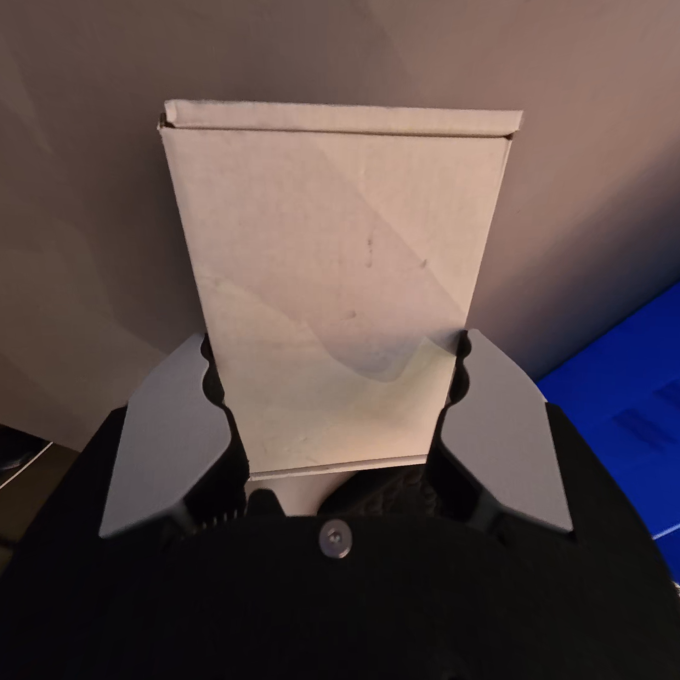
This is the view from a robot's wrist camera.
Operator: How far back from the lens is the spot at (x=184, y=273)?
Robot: 15.0 centimeters.
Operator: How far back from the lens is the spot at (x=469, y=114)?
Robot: 8.5 centimeters.
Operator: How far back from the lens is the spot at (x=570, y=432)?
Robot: 7.5 centimeters.
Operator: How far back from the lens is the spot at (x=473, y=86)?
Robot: 12.5 centimeters.
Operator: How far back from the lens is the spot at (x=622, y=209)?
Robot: 15.8 centimeters.
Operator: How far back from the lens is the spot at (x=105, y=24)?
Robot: 10.4 centimeters.
